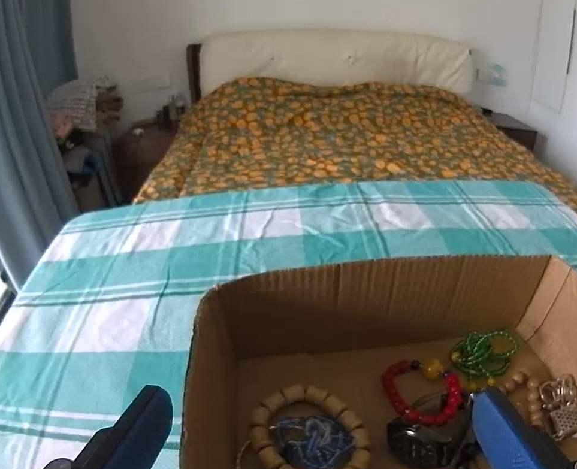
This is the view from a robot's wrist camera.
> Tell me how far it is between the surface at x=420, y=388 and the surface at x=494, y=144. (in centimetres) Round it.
about 174 centimetres
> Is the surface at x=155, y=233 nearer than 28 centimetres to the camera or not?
no
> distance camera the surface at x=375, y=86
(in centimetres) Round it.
about 196 centimetres
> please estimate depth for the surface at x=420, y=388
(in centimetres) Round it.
about 26 centimetres
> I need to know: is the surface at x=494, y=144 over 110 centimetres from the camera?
yes
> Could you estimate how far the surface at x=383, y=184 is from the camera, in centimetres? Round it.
about 59 centimetres
